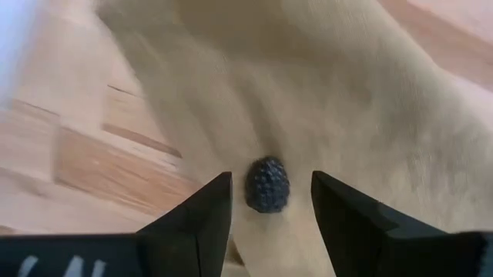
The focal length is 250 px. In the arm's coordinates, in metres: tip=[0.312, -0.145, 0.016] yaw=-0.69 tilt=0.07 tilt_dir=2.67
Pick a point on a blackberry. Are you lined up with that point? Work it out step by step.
Blackberry: at (267, 181)
Where the gripper would land: (275, 174)
Offset right in the picture: about -0.003 m
Offset up in the picture: about -0.004 m
Picture right, in the arm's axes = (cos(yaw), sin(yaw)) = (cos(-0.69), sin(-0.69)) = (0.771, -0.637)
Picture up, in the arm's axes = (-sin(yaw), cos(yaw)) = (0.637, 0.771)
Move = offset right * picture right + offset up * picture up = -0.003 * (0.771, -0.637) + (-0.004) * (0.637, 0.771) = (-0.005, -0.001) m
Target = tip + move = (0.312, -0.145) + (-0.005, -0.001) = (0.307, -0.146) m
Length of the move = sqrt((-0.005)^2 + (-0.001)^2) = 0.005 m
Lined up (within 0.02 m)? 0.005 < 0.02, so yes
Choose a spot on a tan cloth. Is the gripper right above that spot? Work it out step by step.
Tan cloth: at (295, 80)
Where the gripper would land: (275, 174)
Offset right in the picture: about 0.007 m
Offset up in the picture: about 0.041 m
Picture right, in the arm's axes = (cos(yaw), sin(yaw)) = (cos(-0.69), sin(-0.69)) = (0.771, -0.637)
Picture up, in the arm's axes = (-sin(yaw), cos(yaw)) = (0.637, 0.771)
Move = offset right * picture right + offset up * picture up = 0.007 * (0.771, -0.637) + 0.041 * (0.637, 0.771) = (0.032, 0.027) m
Target = tip + move = (0.312, -0.145) + (0.032, 0.027) = (0.344, -0.118) m
Length of the move = sqrt(0.032^2 + 0.027^2) = 0.042 m
Lined up (within 0.02 m)? 0.042 >= 0.02, so no
